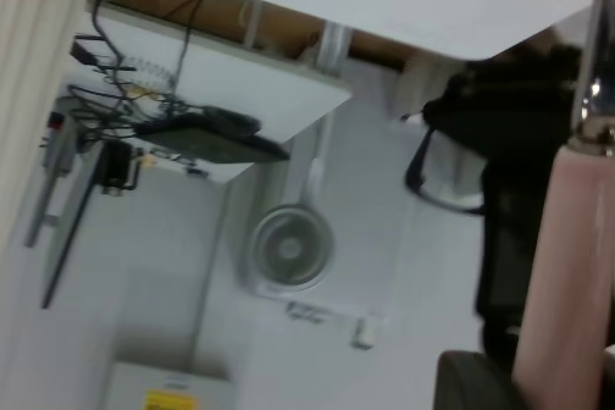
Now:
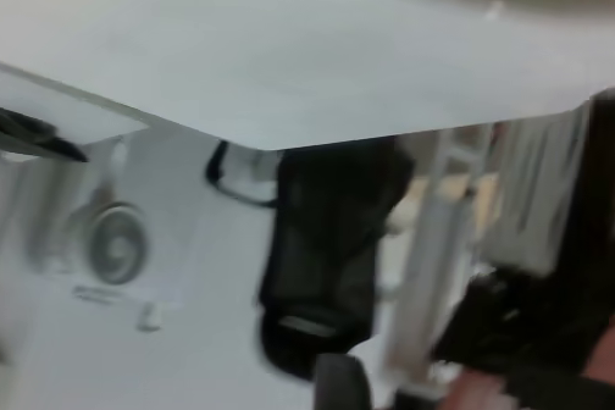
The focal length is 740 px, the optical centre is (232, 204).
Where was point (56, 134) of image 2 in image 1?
[260, 130]
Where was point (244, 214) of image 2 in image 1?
[449, 222]
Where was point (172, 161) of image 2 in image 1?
[371, 173]
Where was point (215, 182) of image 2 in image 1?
[416, 188]
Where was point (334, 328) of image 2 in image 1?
hidden
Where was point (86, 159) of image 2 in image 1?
[288, 156]
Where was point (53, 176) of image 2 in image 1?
[255, 199]
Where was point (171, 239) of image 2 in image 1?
[377, 252]
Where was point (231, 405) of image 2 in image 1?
out of view
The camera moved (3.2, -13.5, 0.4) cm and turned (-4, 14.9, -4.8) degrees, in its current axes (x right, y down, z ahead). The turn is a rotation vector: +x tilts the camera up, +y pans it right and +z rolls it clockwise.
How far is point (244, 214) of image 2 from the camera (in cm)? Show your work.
In image 1: (449, 222)
Lens distortion: small
With the camera's turn undone = (449, 222) rotated by (4, -14.9, 4.8) degrees = (251, 180)
Disparity in y = 180 - 214 = -34 px
Pixels from centre = 180 - 204 = -24 px
Depth = (focal length * move down - pixels from centre * move ahead) / disparity = (740 * (-13.5) - (-24) * 0.4) / (-34) = (-9990 - (-9.6)) / (-34) = -9980.4 / (-34) = 293.5 cm
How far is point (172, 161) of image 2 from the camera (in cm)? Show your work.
In image 1: (371, 173)
Lens distortion: small
With the camera's turn undone = (371, 173) rotated by (4, -14.9, 4.8) degrees = (181, 125)
Disparity in y = 125 - 161 = -36 px
Pixels from centre = 125 - 204 = -79 px
Depth = (focal length * move down - pixels from centre * move ahead) / disparity = (740 * (-13.5) - (-79) * 0.4) / (-36) = (-9990 - (-31.6)) / (-36) = -9958.4 / (-36) = 276.6 cm
